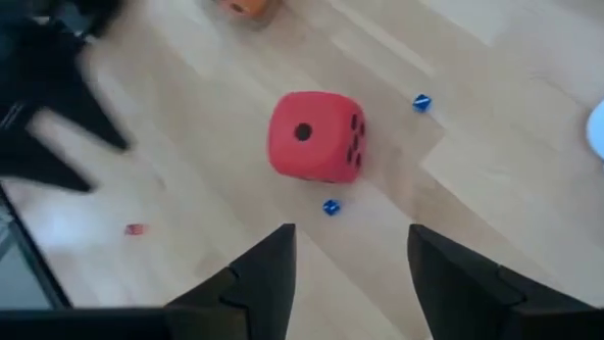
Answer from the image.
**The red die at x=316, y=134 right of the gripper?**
nope

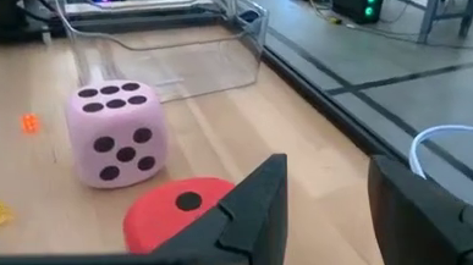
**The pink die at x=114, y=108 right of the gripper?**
nope

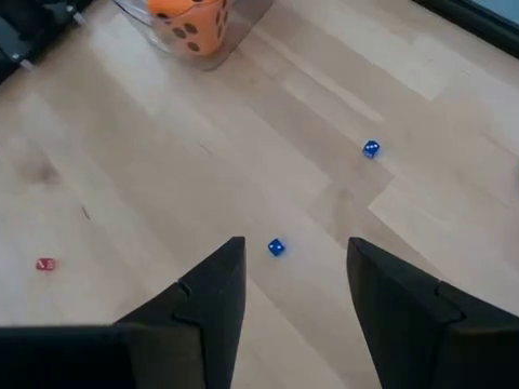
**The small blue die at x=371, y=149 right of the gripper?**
yep

